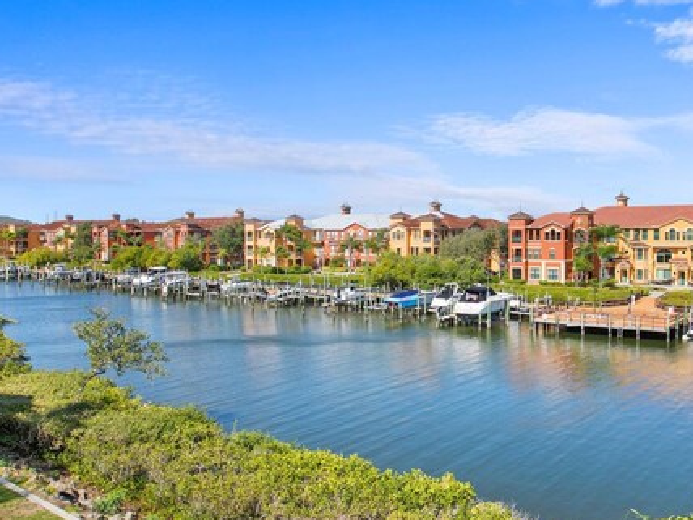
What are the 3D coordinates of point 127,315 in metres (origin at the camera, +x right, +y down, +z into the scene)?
(-20.63, 5.20, 65.30)

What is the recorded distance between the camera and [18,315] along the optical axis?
6594cm

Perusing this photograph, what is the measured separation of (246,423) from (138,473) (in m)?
11.6

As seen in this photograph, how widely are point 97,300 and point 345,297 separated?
31.7m

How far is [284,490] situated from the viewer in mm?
12504

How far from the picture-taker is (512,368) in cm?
3678

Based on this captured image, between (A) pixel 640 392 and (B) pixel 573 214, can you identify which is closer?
(A) pixel 640 392

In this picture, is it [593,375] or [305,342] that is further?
[305,342]

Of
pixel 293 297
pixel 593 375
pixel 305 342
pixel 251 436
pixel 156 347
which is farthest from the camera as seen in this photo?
pixel 293 297

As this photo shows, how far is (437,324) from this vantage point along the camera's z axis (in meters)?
55.4

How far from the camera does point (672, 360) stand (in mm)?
37620

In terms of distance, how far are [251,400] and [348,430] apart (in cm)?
657

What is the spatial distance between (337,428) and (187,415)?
980 centimetres

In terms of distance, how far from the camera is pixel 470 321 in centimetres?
5549

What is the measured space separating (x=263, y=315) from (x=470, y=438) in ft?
136

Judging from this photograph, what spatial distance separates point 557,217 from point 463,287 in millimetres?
14793

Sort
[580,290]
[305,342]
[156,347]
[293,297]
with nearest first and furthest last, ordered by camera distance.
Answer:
[156,347] → [305,342] → [580,290] → [293,297]

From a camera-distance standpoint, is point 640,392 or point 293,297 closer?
point 640,392

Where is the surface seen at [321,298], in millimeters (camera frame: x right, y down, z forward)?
(-2577, 4184, 71740)

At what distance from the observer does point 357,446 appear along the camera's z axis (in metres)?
23.7

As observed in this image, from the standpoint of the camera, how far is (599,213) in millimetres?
73664

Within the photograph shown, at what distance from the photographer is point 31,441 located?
18.9 meters

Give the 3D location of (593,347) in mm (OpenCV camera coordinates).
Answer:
(16442, 5854, 42639)
